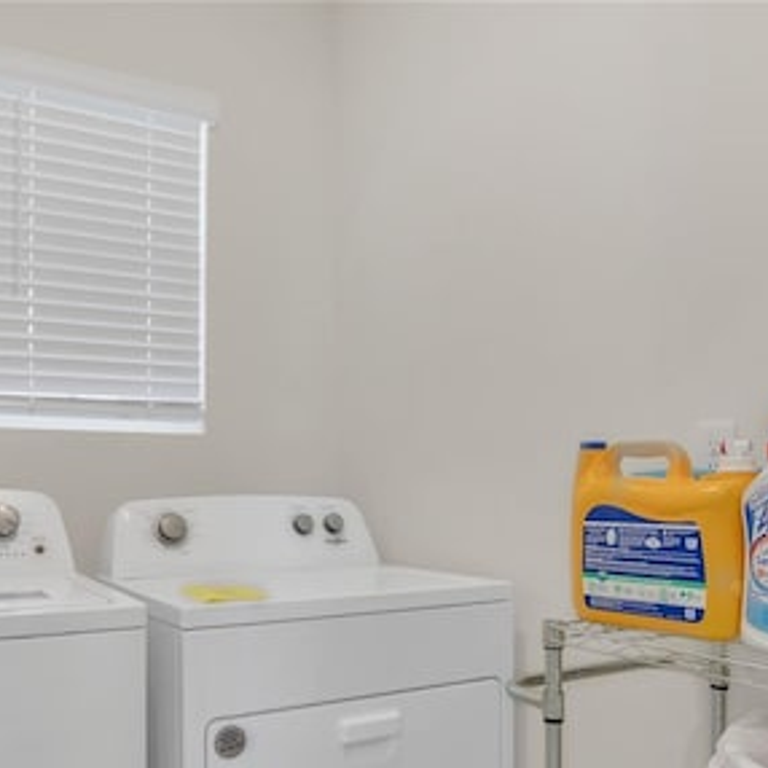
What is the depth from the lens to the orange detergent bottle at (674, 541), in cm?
112.0
